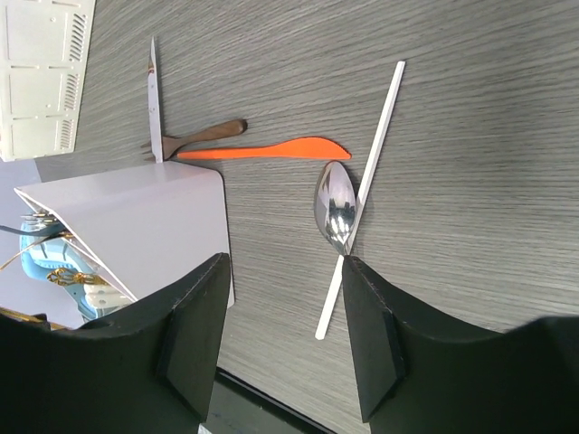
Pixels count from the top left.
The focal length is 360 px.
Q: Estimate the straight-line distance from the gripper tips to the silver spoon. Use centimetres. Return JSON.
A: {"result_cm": 9.1}
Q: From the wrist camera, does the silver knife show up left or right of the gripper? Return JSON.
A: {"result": "left"}
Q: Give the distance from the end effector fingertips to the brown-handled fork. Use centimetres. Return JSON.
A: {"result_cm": 16.0}
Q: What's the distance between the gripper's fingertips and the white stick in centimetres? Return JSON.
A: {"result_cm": 10.7}
